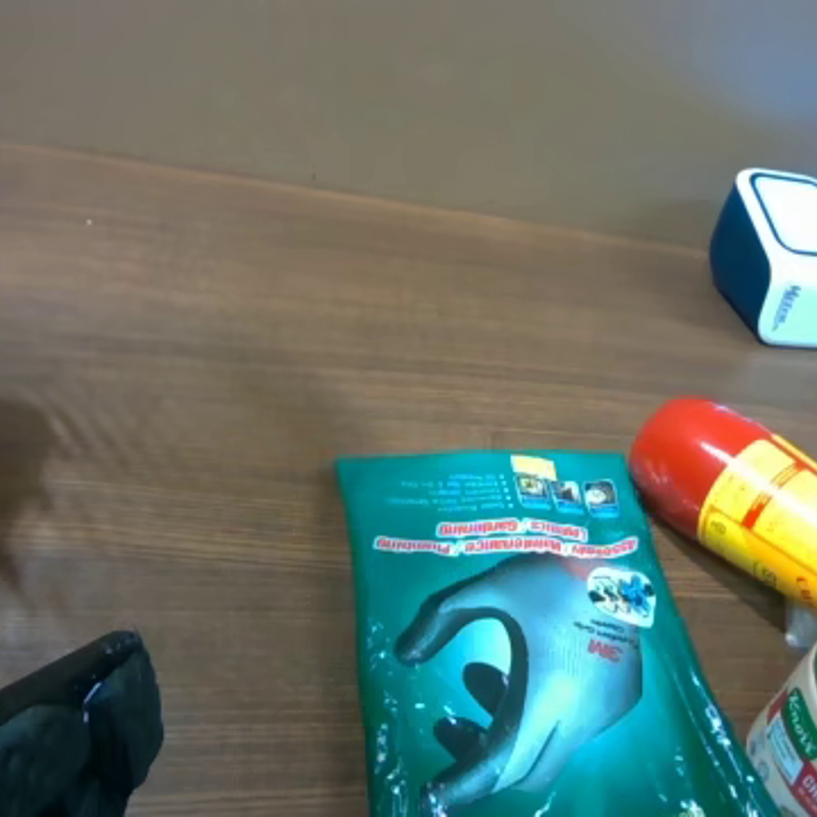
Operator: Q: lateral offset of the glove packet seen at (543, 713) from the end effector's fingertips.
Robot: It's 0.010 metres right.
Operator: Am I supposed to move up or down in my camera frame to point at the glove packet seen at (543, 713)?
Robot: Down from the camera's view.
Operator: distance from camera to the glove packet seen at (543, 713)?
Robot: It's about 0.245 metres away.
